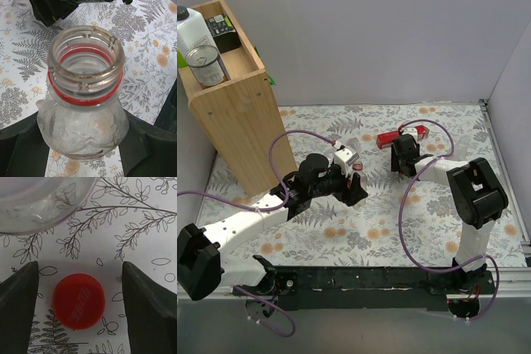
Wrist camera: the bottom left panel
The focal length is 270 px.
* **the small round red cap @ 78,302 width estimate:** 1.1 inches
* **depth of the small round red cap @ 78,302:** 5.7 inches
